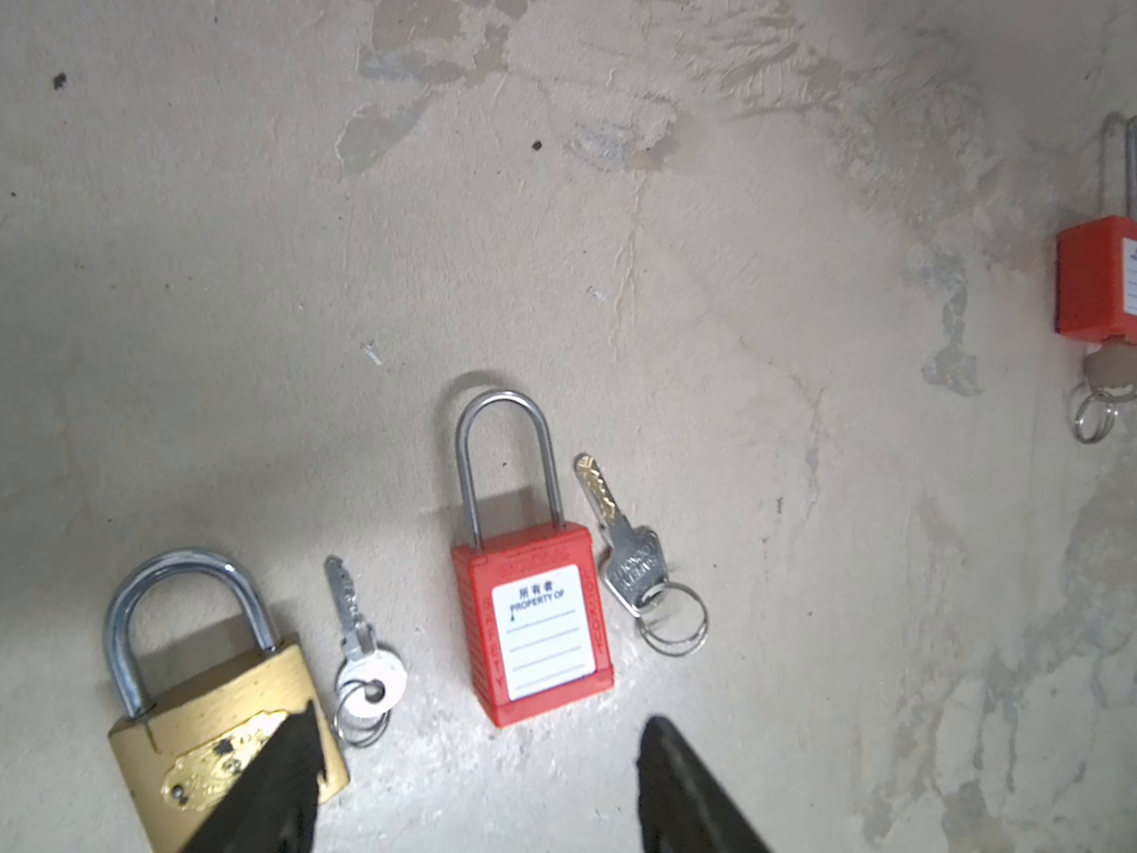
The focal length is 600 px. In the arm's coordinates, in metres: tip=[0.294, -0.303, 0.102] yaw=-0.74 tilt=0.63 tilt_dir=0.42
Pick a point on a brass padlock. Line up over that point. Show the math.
Brass padlock: at (206, 729)
Going straight down, the gripper lands at: (390, 626)
Error right in the picture ≈ -0.047 m
Error up in the picture ≈ -0.016 m
Picture right, in the arm's axes = (cos(yaw), sin(yaw)) = (cos(-0.74), sin(-0.74)) = (0.738, -0.674)
Picture up, in the arm's axes = (-sin(yaw), cos(yaw)) = (0.674, 0.738)
Move = error right × picture right + error up × picture up = -0.047 × (0.738, -0.674) + (-0.016) × (0.674, 0.738) = (-0.045, 0.020) m
New position = tip + move = (0.294, -0.303) + (-0.045, 0.020) = (0.249, -0.283) m
Length of the move = √((-0.045)² + 0.020²) = 0.049 m
Already lined up (within 0.02 m)? 0.049 ≥ 0.02, so no
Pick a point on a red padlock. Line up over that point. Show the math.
Red padlock: at (532, 627)
Going straight down, the gripper lands at: (390, 626)
Error right in the picture ≈ 0.038 m
Error up in the picture ≈ 0.002 m
Picture right, in the arm's axes = (cos(yaw), sin(yaw)) = (cos(-0.74), sin(-0.74)) = (0.738, -0.674)
Picture up, in the arm's axes = (-sin(yaw), cos(yaw)) = (0.674, 0.738)
Move = error right × picture right + error up × picture up = 0.038 × (0.738, -0.674) + 0.002 × (0.674, 0.738) = (0.029, -0.024) m
New position = tip + move = (0.294, -0.303) + (0.029, -0.024) = (0.323, -0.327) m
Length of the move = √(0.029² + (-0.024)²) = 0.038 m
Already lined up (within 0.02 m)? 0.038 ≥ 0.02, so no
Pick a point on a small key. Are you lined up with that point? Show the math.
Small key: at (364, 664)
Going straight down, the gripper lands at: (390, 626)
Error right in the picture ≈ -0.008 m
Error up in the picture ≈ -0.010 m
Picture right, in the arm's axes = (cos(yaw), sin(yaw)) = (cos(-0.74), sin(-0.74)) = (0.738, -0.674)
Picture up, in the arm's axes = (-sin(yaw), cos(yaw)) = (0.674, 0.738)
Move = error right × picture right + error up × picture up = -0.008 × (0.738, -0.674) + (-0.010) × (0.674, 0.738) = (-0.013, -0.002) m
New position = tip + move = (0.294, -0.303) + (-0.013, -0.002) = (0.281, -0.305) m
Length of the move = √((-0.013)² + (-0.002)²) = 0.013 m
Lined up (within 0.02 m)? 0.013 < 0.02, so yes
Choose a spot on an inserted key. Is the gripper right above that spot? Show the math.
Inserted key: at (1113, 370)
Going straight down, the gripper lands at: (390, 626)
Error right in the picture ≈ 0.311 m
Error up in the picture ≈ 0.085 m
Picture right, in the arm's axes = (cos(yaw), sin(yaw)) = (cos(-0.74), sin(-0.74)) = (0.738, -0.674)
Picture up, in the arm's axes = (-sin(yaw), cos(yaw)) = (0.674, 0.738)
Move = error right × picture right + error up × picture up = 0.311 × (0.738, -0.674) + 0.085 × (0.674, 0.738) = (0.287, -0.147) m
New position = tip + move = (0.294, -0.303) + (0.287, -0.147) = (0.581, -0.450) m
Length of the move = √(0.287² + (-0.147)²) = 0.322 m
Lined up (within 0.02 m)? 0.322 ≥ 0.02, so no
